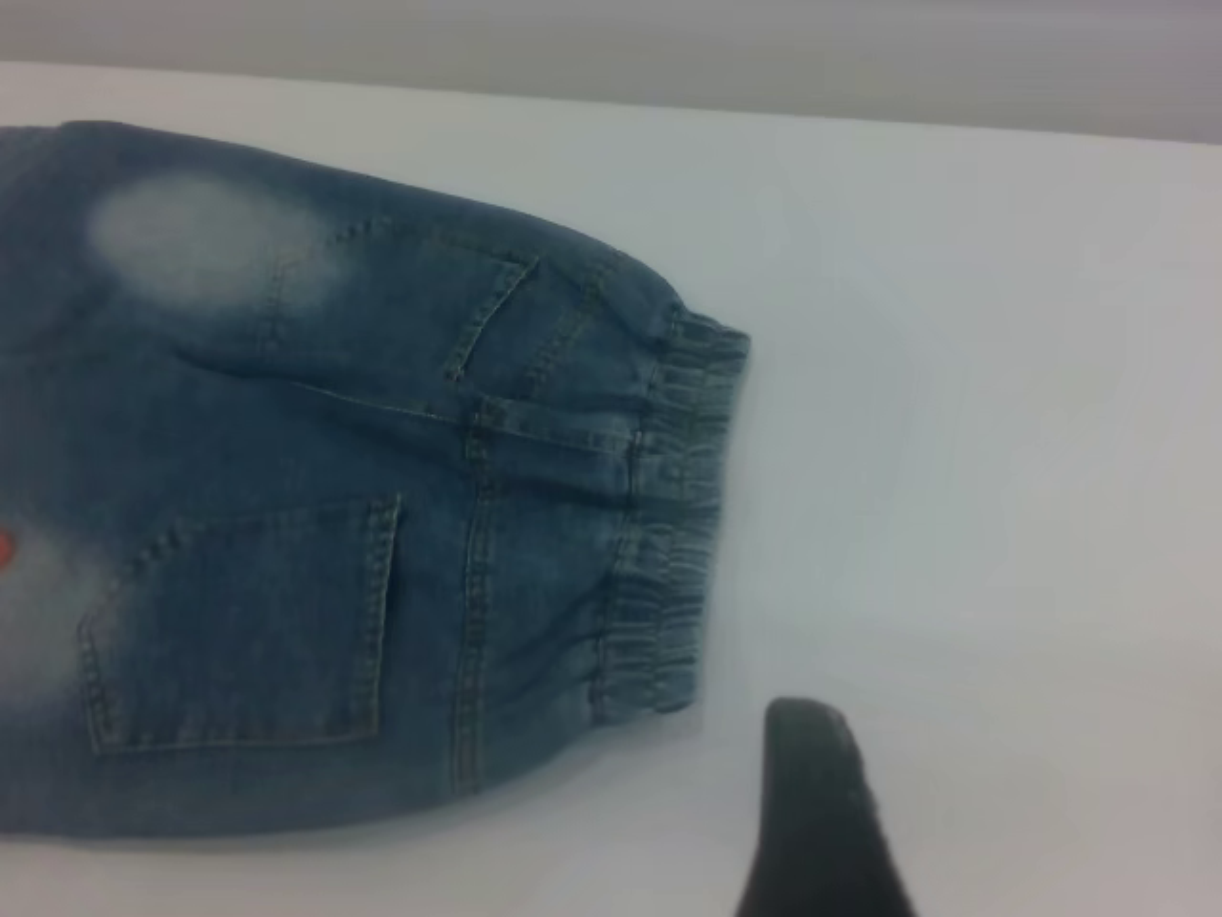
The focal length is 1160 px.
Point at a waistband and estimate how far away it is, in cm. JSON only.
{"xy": [669, 516], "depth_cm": 51.6}
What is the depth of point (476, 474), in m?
0.532
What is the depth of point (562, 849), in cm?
43.6
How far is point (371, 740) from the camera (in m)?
0.457
